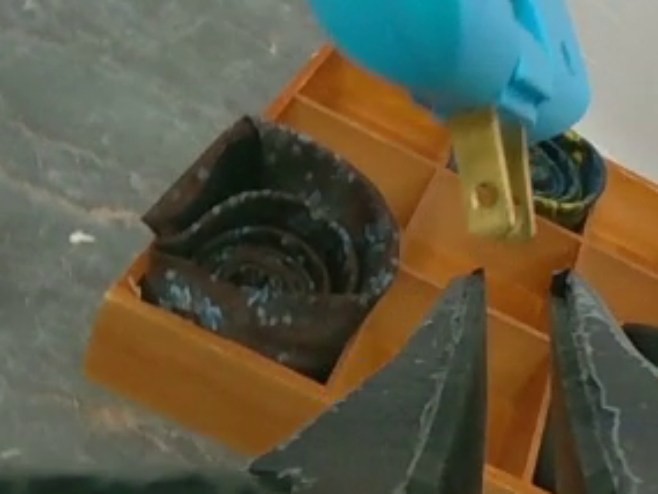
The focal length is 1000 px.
camera range to the spot at pixel <619, 476> ... 2.9 in
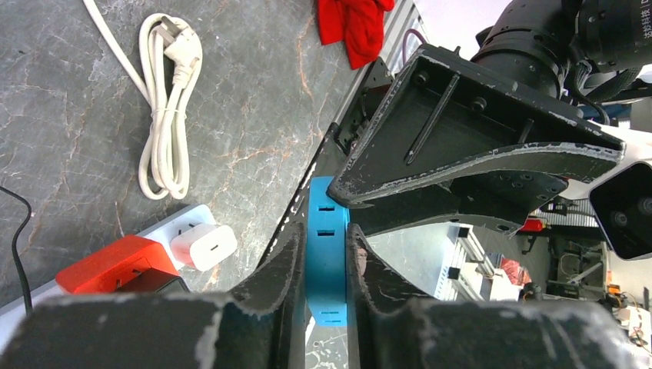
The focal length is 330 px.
camera range to the spot at pixel <564, 118> ... 5.5 in
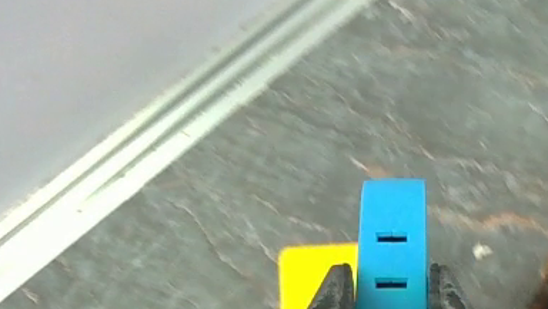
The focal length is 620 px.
camera range to the spot at pixel <527, 26> ... 15.9 in
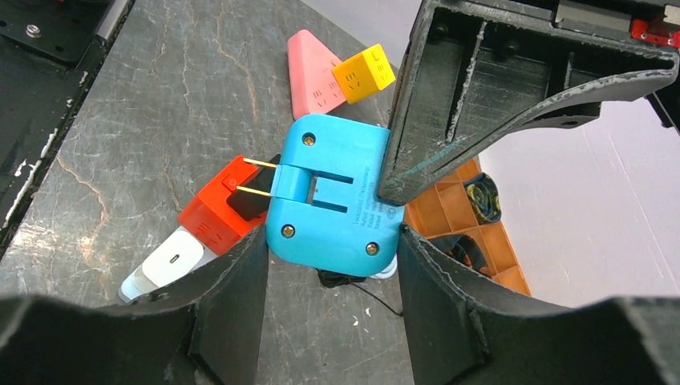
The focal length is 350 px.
camera range to the spot at pixel <562, 260> ... 24.4 in
